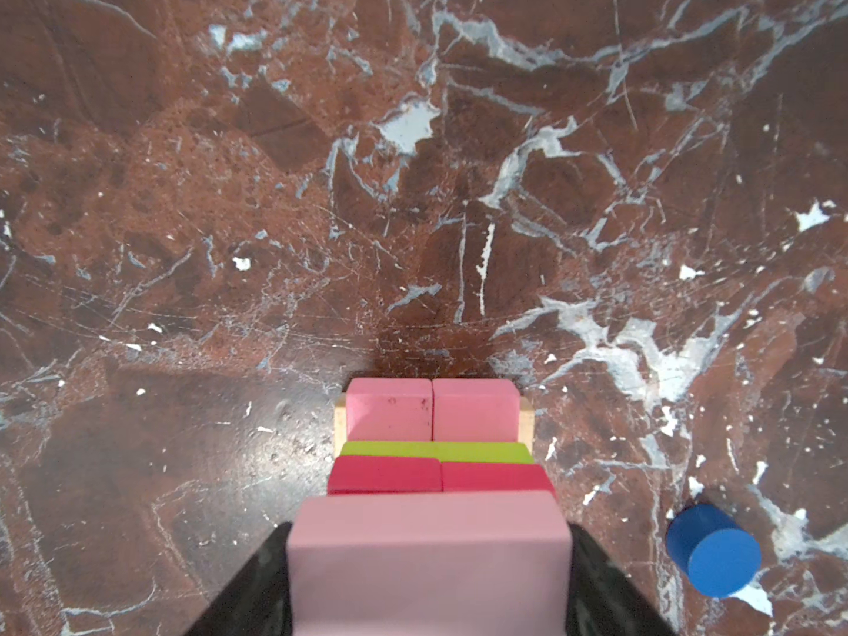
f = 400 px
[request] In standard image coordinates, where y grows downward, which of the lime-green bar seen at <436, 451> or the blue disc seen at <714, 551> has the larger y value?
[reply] the blue disc
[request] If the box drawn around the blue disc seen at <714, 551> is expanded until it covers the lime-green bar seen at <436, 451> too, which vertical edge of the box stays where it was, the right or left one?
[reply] right
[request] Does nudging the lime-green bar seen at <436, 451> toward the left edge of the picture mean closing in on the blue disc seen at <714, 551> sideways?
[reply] no
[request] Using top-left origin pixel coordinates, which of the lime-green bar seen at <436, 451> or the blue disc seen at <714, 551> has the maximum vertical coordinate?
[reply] the blue disc
